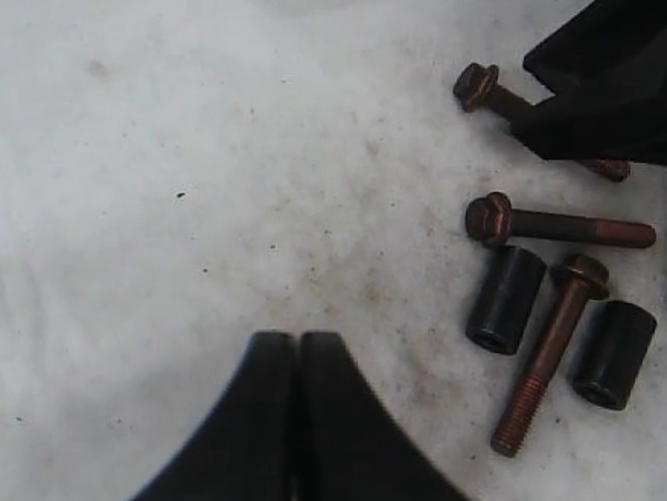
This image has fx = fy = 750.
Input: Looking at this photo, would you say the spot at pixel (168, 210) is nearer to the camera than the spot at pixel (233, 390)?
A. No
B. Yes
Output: A
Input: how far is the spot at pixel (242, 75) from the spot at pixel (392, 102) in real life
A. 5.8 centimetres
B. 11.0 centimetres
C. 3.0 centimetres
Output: A
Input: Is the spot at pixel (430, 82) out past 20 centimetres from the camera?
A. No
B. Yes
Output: B
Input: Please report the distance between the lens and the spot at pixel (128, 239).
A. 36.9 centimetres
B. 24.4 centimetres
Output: B
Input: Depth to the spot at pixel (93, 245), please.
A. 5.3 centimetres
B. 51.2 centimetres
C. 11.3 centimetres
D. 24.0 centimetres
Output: D
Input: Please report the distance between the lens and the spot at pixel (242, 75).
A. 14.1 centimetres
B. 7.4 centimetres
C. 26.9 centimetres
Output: C
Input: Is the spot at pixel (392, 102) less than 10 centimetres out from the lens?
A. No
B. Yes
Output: A
